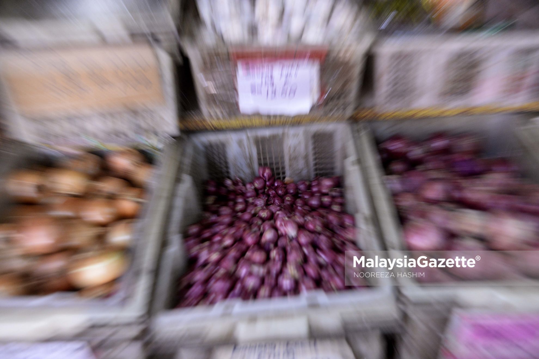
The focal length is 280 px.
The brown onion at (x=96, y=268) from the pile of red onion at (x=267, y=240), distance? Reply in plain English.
Looks like 31.7 cm.
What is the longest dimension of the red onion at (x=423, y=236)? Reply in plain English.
I'd say 7.5 cm.
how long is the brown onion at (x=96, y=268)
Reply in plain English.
Best guess, 11.1 cm.
